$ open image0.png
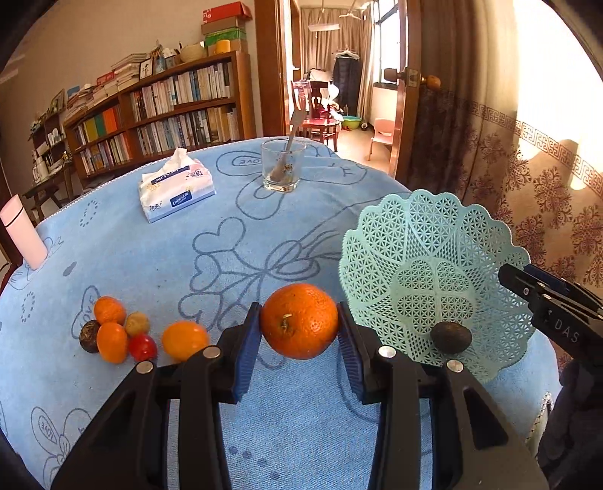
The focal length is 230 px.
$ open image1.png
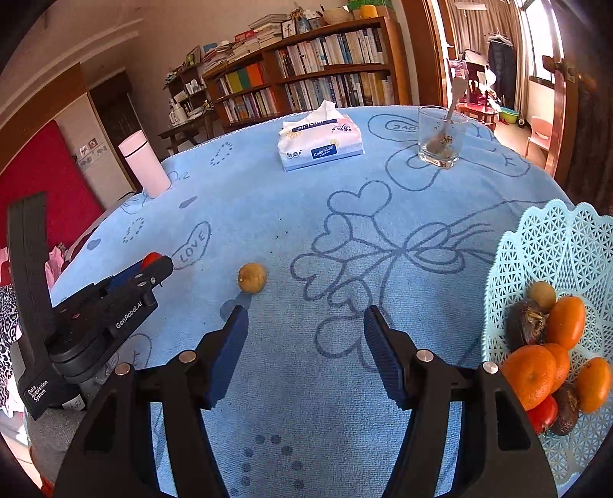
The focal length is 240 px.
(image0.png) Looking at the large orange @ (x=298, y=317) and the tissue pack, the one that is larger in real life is the tissue pack.
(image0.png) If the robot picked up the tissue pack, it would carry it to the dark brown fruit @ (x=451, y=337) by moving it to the right in the frame.
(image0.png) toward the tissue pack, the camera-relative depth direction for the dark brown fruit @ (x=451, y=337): farther
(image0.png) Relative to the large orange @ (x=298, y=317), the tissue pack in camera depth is farther.
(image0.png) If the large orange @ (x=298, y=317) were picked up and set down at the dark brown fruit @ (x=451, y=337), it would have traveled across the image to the right.
